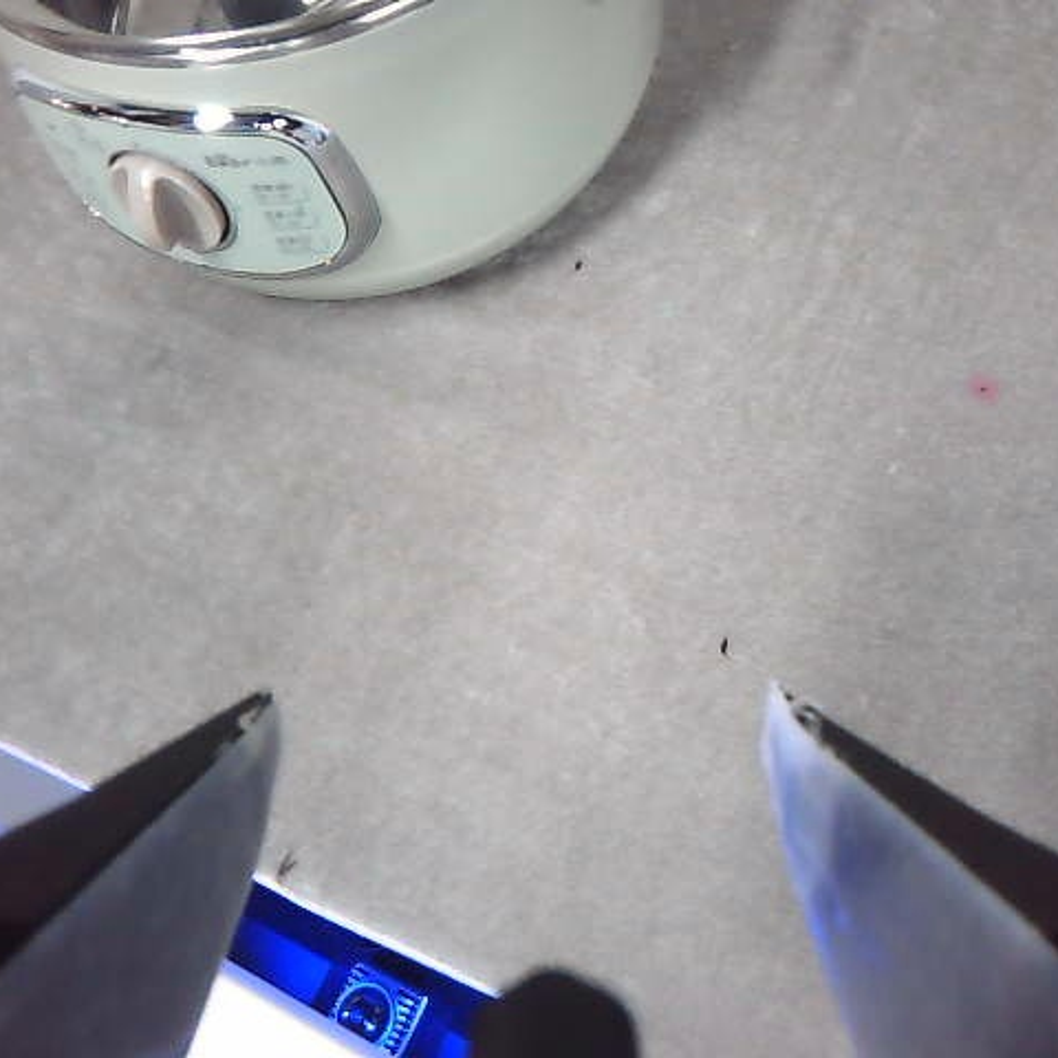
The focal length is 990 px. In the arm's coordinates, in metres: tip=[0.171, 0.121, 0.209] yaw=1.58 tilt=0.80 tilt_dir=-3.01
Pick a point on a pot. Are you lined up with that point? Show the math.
Pot: at (327, 133)
Where the gripper would land if it went straight down: (610, 863)
Offset right in the picture ≈ -0.076 m
Offset up in the picture ≈ 0.202 m
Picture right, in the arm's axes = (cos(yaw), sin(yaw)) = (cos(1.58), sin(1.58)) = (-0.009, 1.000)
Picture up, in the arm's axes = (-sin(yaw), cos(yaw)) = (-1.000, -0.009)
Move = offset right × picture right + offset up × picture up = -0.076 × (-0.009, 1.000) + 0.202 × (-1.000, -0.009) = (-0.201, -0.078) m
Target = tip + move = (0.171, 0.121) + (-0.201, -0.078) = (-0.030, 0.043) m
Length of the move = √((-0.201)² + (-0.078)²) = 0.216 m
Lined up (within 0.02 m)? 0.216 ≥ 0.02, so no
